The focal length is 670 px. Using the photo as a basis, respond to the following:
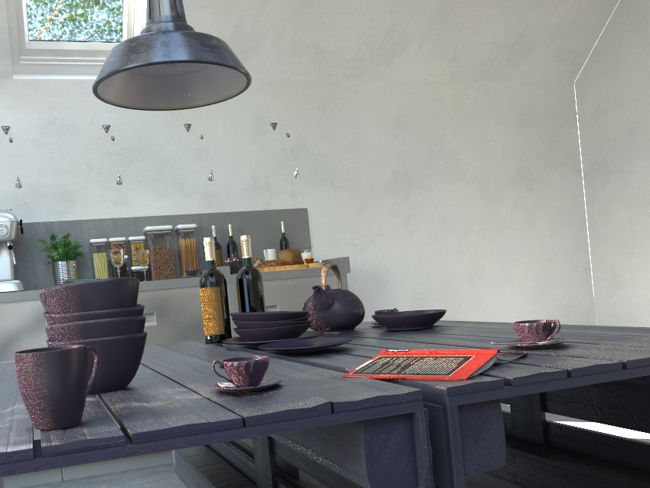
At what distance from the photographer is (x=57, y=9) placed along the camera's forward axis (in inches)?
156

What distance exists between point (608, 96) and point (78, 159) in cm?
394

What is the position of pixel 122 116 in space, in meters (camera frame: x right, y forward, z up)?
(-1.28, 4.22, 0.81)

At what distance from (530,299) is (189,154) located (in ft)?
9.35

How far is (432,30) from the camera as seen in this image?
16.1 ft

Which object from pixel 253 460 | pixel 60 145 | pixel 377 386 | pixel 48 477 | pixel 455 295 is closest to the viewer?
pixel 377 386

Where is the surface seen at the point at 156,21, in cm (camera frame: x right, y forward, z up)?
(-44, 177, 58)

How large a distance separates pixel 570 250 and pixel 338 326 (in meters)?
3.91

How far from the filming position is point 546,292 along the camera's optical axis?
5470 millimetres

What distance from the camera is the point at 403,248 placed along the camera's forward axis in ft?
16.3

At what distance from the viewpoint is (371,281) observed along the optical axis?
4.85 meters

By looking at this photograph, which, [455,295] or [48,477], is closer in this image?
[48,477]

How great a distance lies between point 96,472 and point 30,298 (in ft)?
3.38

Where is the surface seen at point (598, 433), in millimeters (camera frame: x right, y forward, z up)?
(684, 1773, -485)

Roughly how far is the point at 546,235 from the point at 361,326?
3.51m

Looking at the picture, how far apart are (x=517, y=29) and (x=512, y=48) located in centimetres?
15

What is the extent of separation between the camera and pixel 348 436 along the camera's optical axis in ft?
3.29

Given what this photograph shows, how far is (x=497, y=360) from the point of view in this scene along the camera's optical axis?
3.92 ft

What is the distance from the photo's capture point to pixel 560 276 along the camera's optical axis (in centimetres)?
554

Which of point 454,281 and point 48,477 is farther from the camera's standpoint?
point 454,281

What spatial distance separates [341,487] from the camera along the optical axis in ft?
4.14

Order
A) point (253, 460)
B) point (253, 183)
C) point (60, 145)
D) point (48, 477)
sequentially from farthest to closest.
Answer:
point (253, 183) > point (60, 145) > point (48, 477) > point (253, 460)

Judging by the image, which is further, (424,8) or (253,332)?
(424,8)
